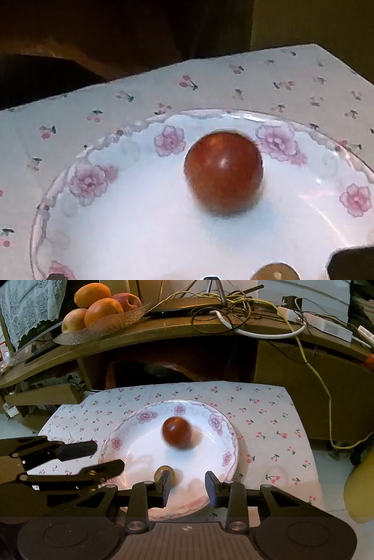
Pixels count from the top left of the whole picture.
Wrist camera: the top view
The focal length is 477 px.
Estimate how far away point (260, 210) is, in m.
0.258
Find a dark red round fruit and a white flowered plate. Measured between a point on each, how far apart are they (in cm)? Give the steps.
Dark red round fruit: pixel (223, 178), depth ~ 23.7 cm
White flowered plate: pixel (373, 199), depth ~ 22.8 cm
Difference across the image ~ 8.2 cm
Depth difference = 23.7 - 22.8 = 0.9 cm
Straight-line distance = sqrt(difference across the image**2 + depth difference**2) = sqrt(8.2**2 + 0.9**2) = 8.2 cm
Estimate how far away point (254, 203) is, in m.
0.261
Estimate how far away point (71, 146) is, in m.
0.318
